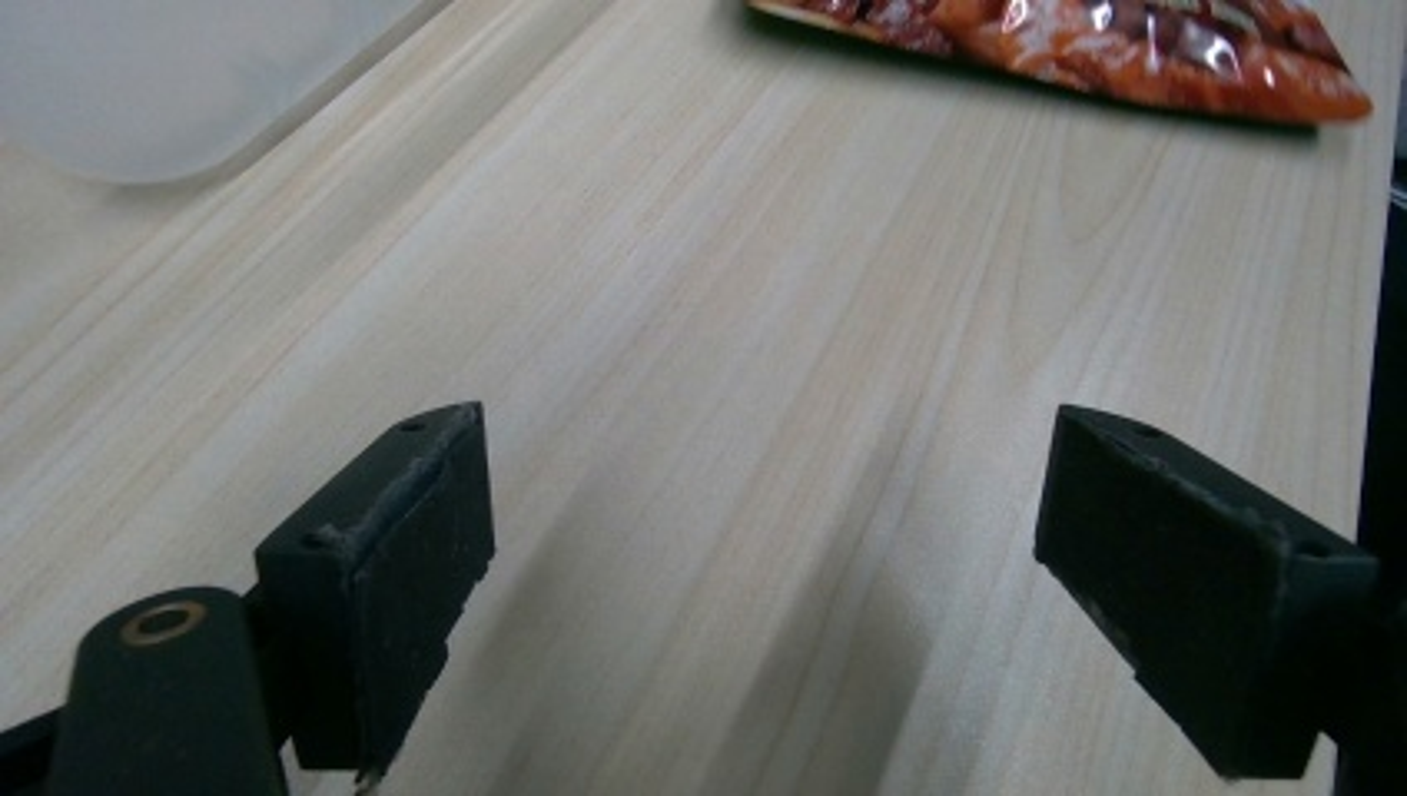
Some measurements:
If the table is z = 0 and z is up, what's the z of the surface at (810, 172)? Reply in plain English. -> Its height is 0.0 centimeters.
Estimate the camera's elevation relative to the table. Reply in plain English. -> It's 12.2 centimeters up.
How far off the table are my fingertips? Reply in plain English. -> The tips are 1.7 centimeters up.
